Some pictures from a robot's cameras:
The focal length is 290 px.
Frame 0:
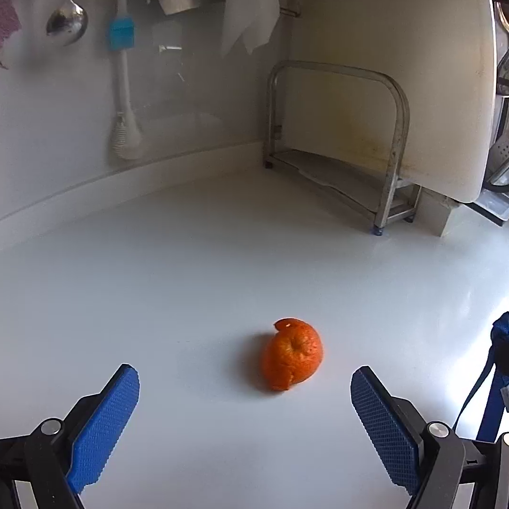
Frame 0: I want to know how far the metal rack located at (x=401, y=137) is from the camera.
It's 21.2 centimetres away.
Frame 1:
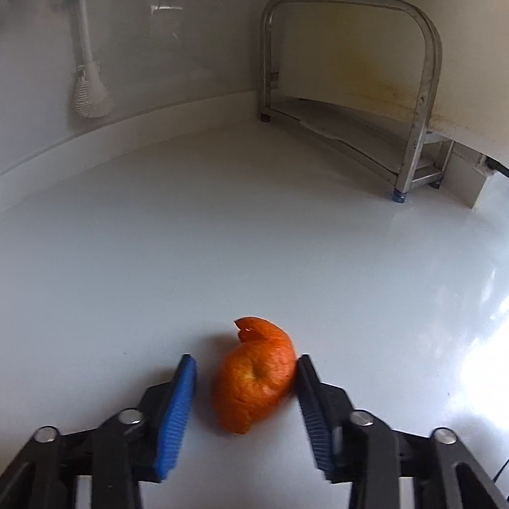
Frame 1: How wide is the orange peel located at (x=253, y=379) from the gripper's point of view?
3.0 centimetres or so.
